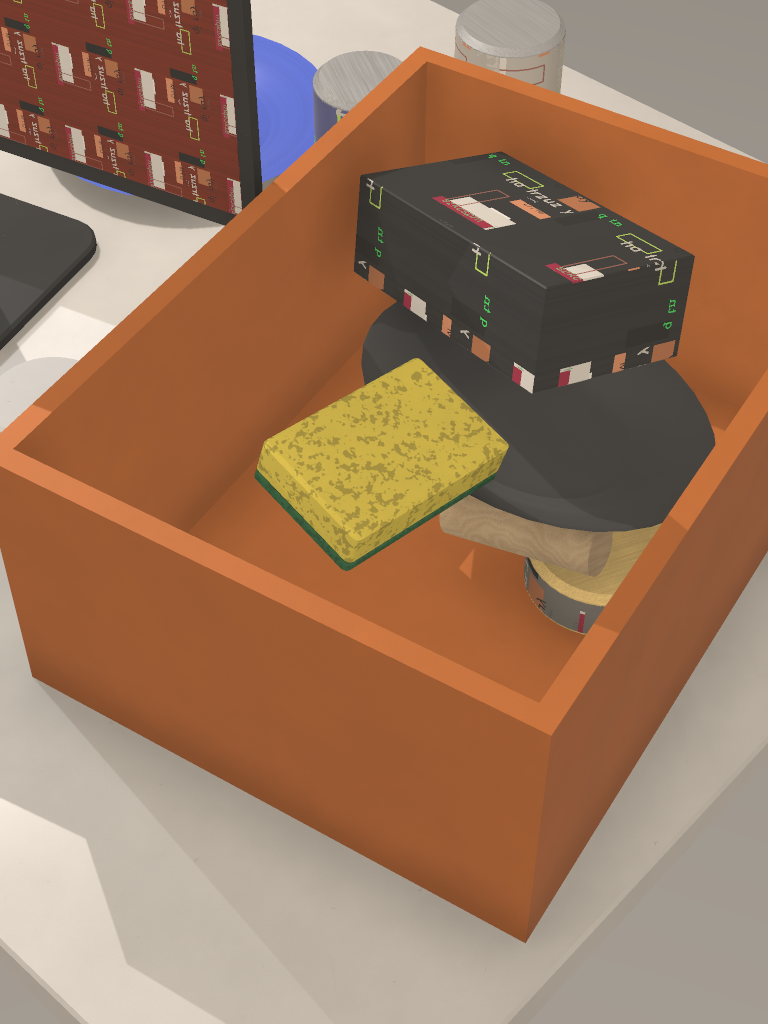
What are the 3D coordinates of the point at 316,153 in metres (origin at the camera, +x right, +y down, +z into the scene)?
(-0.037, -0.199, 0.953)

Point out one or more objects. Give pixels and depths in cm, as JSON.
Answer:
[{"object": "box", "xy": [522, 269], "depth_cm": 87.7}, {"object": "sponge", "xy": [379, 462], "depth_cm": 83.3}]

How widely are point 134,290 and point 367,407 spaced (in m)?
0.336

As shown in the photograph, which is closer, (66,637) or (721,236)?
(66,637)

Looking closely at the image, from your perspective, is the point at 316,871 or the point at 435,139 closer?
the point at 316,871

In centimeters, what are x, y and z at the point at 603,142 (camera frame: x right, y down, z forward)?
(12.5, -21.1, 98.3)

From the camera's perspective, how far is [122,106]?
94.7cm

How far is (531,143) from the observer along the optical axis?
101.2cm

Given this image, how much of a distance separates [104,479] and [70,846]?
0.185 meters

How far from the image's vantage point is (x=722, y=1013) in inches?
61.41

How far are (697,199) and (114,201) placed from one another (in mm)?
432

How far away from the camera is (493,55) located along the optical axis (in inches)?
44.64

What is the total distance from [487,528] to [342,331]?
0.663 feet

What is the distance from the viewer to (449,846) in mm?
794

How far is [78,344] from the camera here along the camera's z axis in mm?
1100

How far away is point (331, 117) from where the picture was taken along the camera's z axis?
108.1cm

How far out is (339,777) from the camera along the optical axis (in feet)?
2.651

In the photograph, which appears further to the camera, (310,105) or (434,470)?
(310,105)
